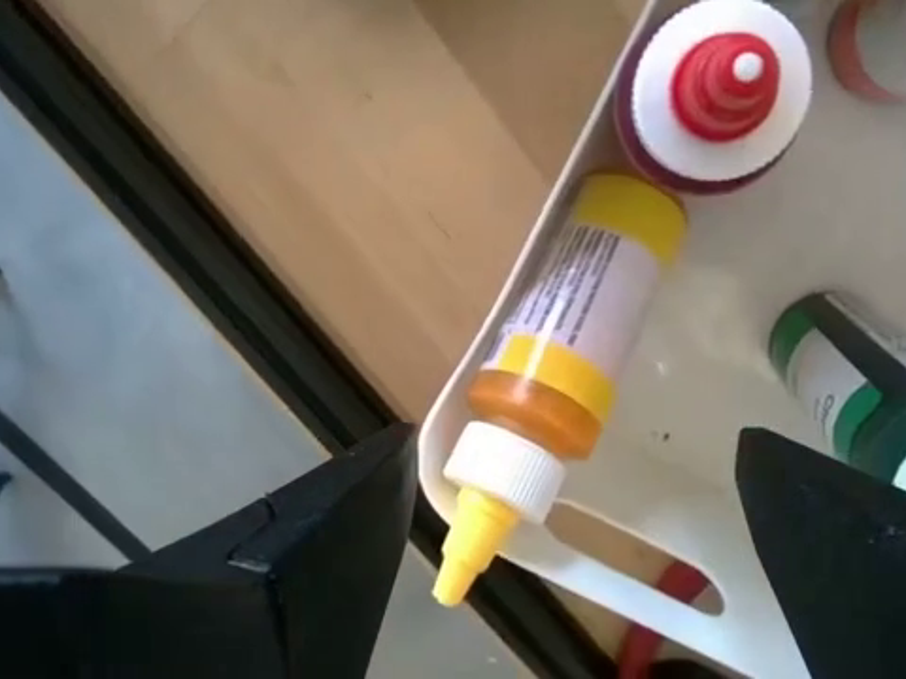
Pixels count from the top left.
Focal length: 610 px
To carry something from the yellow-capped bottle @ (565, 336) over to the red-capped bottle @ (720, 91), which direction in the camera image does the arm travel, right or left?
Right
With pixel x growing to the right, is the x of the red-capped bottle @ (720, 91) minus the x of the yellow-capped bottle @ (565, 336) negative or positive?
Positive
